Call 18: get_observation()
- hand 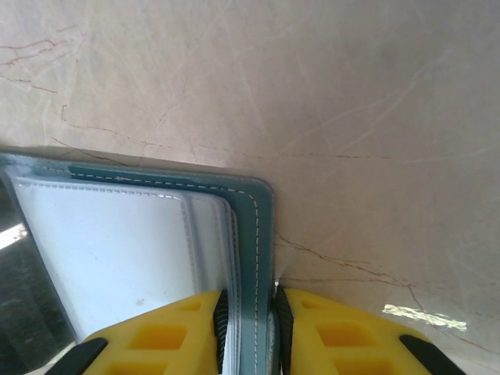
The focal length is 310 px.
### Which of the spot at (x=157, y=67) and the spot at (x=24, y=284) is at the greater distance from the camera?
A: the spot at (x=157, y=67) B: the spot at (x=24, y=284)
B

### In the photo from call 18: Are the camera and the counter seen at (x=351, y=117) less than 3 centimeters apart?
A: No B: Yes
A

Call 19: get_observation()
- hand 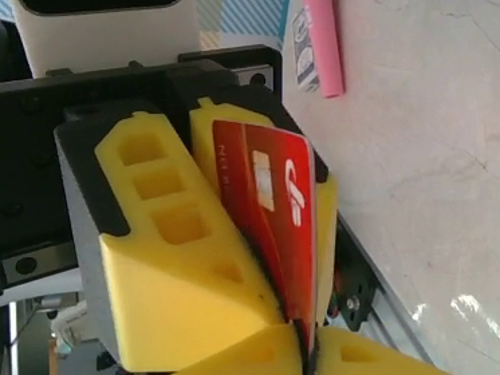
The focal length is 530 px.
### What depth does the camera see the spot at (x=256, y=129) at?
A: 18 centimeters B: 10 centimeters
B

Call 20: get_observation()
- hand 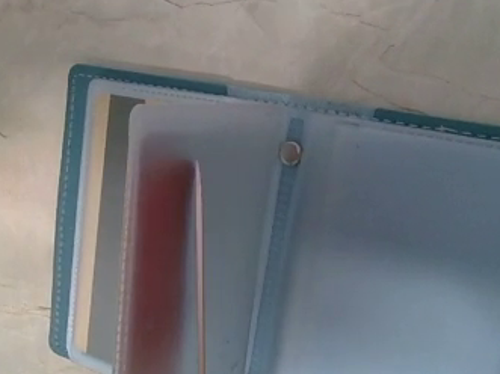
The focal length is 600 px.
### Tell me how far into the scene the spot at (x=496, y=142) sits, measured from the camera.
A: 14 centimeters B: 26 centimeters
A

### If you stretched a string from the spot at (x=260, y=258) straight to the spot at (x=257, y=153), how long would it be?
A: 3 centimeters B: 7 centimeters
A

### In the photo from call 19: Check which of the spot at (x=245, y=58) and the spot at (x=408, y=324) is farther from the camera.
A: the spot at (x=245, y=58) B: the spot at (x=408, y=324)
B

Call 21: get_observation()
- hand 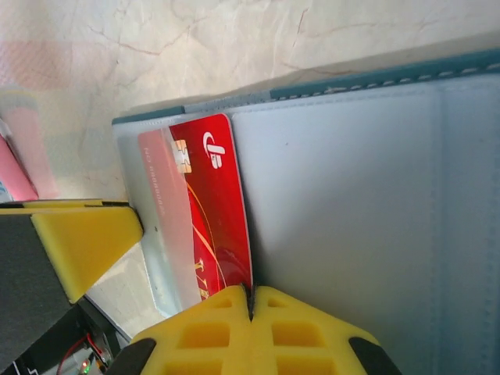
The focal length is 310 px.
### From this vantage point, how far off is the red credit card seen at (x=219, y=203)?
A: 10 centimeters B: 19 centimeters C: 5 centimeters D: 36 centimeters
A

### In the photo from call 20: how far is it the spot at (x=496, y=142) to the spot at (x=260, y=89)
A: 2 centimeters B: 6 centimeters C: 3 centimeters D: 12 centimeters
B

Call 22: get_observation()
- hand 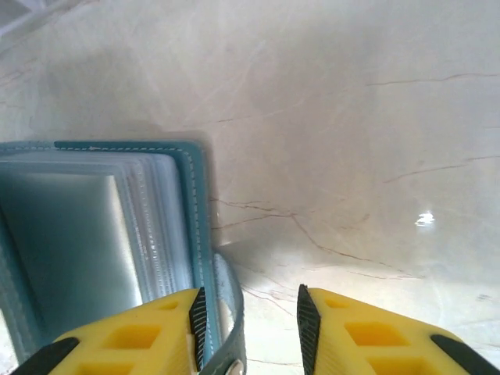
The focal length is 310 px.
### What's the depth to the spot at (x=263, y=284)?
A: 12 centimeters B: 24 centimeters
A

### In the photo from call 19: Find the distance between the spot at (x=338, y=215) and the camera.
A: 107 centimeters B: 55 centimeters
B

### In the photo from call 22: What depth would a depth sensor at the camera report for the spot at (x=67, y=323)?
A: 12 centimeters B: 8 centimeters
A

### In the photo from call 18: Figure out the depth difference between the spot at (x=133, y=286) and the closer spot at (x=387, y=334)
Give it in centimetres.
4 centimeters

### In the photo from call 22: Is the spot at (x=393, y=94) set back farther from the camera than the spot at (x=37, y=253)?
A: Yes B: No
B

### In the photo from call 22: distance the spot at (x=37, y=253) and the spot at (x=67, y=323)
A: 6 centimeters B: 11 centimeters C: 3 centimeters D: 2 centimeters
C

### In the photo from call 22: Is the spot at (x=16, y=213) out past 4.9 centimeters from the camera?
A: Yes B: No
A

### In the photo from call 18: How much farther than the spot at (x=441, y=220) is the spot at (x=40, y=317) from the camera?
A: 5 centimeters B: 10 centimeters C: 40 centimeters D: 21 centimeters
A

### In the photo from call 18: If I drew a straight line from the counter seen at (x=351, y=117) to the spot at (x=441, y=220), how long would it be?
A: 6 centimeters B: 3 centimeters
B

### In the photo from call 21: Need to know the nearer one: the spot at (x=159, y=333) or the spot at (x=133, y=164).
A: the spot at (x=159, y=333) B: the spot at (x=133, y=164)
A

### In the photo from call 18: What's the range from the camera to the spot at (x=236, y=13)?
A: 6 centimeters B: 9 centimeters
A

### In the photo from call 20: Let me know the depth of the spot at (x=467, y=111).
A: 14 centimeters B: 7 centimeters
A

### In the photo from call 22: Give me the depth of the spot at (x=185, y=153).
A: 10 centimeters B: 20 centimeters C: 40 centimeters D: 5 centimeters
A

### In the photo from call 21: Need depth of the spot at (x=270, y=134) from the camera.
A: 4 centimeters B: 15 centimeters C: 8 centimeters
C

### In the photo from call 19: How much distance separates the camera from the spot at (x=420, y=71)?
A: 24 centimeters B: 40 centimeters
B

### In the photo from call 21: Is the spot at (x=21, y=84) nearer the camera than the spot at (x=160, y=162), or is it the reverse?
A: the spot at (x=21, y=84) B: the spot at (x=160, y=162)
B

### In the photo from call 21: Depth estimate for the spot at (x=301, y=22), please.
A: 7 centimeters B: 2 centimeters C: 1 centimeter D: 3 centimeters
A

